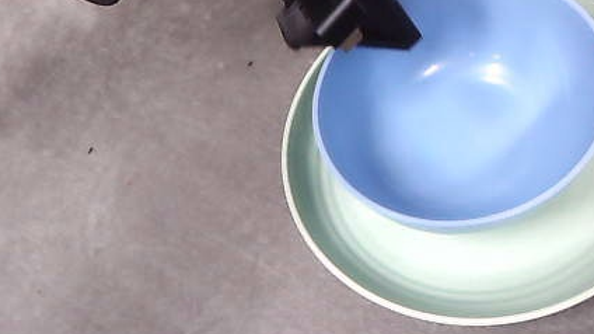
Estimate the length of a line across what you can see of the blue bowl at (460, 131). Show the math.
Physical size: about 13.3 cm
Edges: (362, 199), (574, 3)
Size in the image = sqrt((574 - 362)^2 + (199 - 3)^2) = 289 px
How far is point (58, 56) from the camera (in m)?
0.468
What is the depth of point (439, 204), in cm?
33.4
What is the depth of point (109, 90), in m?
0.440
